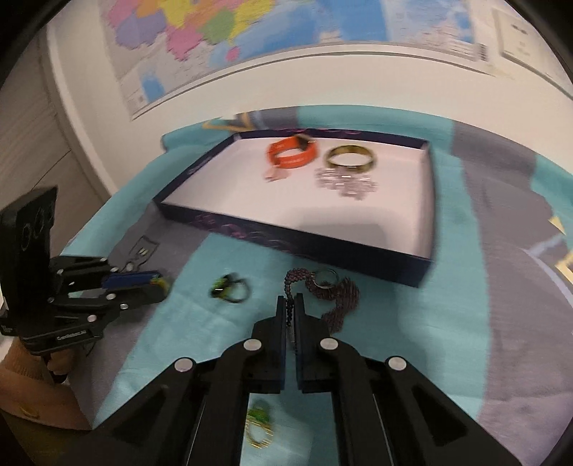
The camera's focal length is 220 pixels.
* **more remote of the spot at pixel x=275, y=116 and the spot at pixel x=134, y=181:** the spot at pixel x=134, y=181
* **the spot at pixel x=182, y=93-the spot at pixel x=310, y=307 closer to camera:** the spot at pixel x=310, y=307
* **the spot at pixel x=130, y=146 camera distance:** 0.66 m
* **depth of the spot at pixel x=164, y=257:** 0.21 m
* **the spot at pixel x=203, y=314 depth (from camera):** 0.15 m
